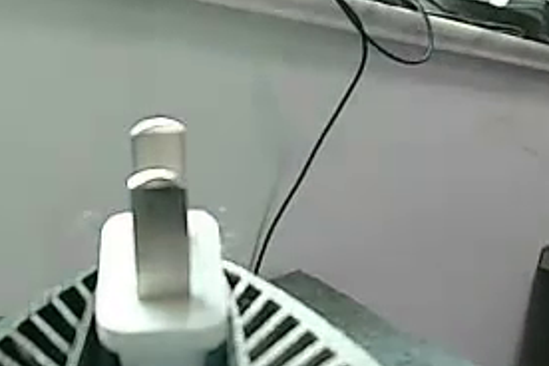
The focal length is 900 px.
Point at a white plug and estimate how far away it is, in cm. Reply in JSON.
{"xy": [162, 295], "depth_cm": 11.8}
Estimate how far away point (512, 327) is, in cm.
115.5
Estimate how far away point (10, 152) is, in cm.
57.2
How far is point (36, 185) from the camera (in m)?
0.593
